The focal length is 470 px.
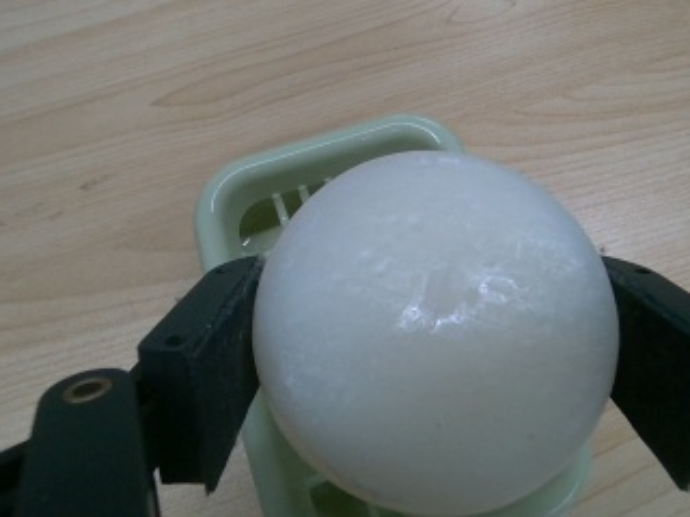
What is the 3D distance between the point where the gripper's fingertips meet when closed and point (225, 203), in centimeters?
6.5

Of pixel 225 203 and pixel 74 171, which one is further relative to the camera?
pixel 74 171

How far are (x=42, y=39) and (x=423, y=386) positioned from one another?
21.6cm

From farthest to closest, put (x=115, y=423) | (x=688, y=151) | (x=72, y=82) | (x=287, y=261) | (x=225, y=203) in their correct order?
(x=72, y=82) → (x=688, y=151) → (x=225, y=203) → (x=287, y=261) → (x=115, y=423)

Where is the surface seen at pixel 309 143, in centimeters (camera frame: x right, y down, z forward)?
(-1.1, -3.6, 14.5)

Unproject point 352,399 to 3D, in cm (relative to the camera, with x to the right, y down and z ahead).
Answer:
(0.1, 2.1, 7.0)

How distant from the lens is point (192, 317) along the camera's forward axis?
0.248 feet

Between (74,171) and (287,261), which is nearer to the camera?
(287,261)

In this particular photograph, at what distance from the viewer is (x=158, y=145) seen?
182 millimetres

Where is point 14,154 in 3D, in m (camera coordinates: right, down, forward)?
(-0.125, -0.040, 0.184)

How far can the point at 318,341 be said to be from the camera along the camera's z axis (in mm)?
73

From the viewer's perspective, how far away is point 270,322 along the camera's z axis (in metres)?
0.078

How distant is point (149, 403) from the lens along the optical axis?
2.73 inches

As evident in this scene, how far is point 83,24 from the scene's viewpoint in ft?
0.656

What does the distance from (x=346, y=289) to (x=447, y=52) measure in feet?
0.501

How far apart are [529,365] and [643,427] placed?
2.9 centimetres

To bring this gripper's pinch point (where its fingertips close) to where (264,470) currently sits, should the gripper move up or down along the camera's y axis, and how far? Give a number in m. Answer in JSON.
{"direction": "down", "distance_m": 0.046}

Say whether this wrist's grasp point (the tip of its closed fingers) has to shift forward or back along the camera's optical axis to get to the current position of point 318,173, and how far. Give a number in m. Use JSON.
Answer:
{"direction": "forward", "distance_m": 0.036}

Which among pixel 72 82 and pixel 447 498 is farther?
pixel 72 82

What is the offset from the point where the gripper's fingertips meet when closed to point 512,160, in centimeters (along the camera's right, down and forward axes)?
(4.7, -4.5, 6.2)

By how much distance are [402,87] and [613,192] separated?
3.57 inches

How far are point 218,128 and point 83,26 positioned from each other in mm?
77

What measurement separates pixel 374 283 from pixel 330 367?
14 millimetres

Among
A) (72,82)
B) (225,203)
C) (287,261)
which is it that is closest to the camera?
(287,261)

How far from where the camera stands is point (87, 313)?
16.5cm

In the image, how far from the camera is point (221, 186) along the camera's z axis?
142mm

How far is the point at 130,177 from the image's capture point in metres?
0.179
